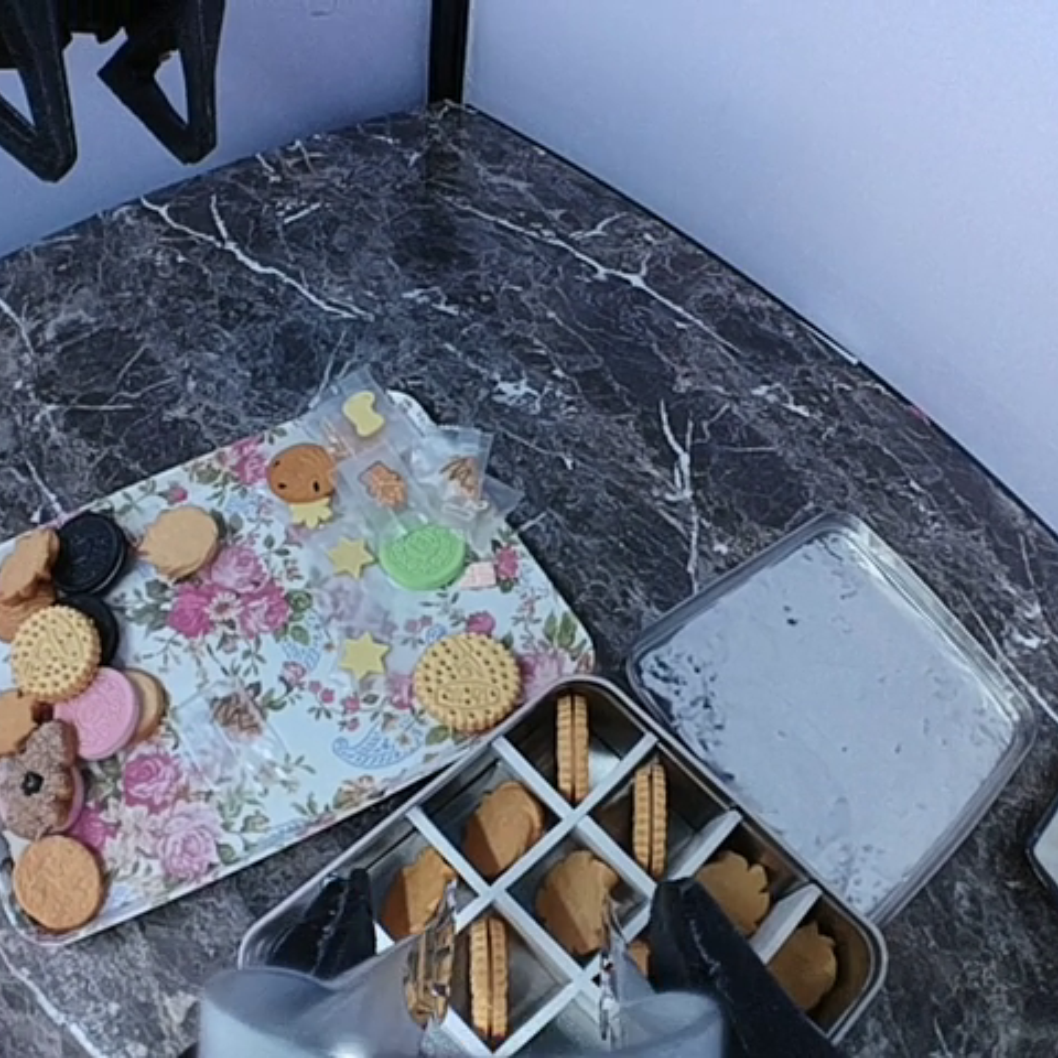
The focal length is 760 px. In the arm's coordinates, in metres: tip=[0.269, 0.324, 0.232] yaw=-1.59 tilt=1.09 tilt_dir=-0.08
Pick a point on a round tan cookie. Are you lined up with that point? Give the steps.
Round tan cookie: at (58, 882)
Going straight down, the gripper lands at: (453, 978)
Gap right in the image ≈ -0.169 m
Gap up in the image ≈ 0.020 m
Image right, in the arm's axes = (cos(yaw), sin(yaw)) = (cos(-1.59), sin(-1.59)) = (-0.019, -1.000)
Image up, in the arm's axes = (-sin(yaw), cos(yaw)) = (1.000, -0.019)
Move = gap right × image right + gap up × image up = -0.169 × (-0.019, -1.000) + 0.020 × (1.000, -0.019) = (0.023, 0.169) m
Target = tip + move = (0.269, 0.324) + (0.023, 0.169) = (0.292, 0.493) m
Distance to move = √(0.023² + 0.169²) = 0.171 m
Lined up (within 0.02 m)? 0.171 ≥ 0.02, so no
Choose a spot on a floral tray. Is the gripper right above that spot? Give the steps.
Floral tray: at (274, 748)
Going straight down, the gripper lands at: (453, 978)
Gap right in the image ≈ -0.081 m
Gap up in the image ≈ 0.097 m
Image right, in the arm's axes = (cos(yaw), sin(yaw)) = (cos(-1.59), sin(-1.59)) = (-0.019, -1.000)
Image up, in the arm's axes = (-sin(yaw), cos(yaw)) = (1.000, -0.019)
Move = gap right × image right + gap up × image up = -0.081 × (-0.019, -1.000) + 0.097 × (1.000, -0.019) = (0.099, 0.079) m
Target = tip + move = (0.269, 0.324) + (0.099, 0.079) = (0.368, 0.403) m
Distance to move = √(0.099² + 0.079²) = 0.127 m
Lined up (within 0.02 m)? 0.127 ≥ 0.02, so no
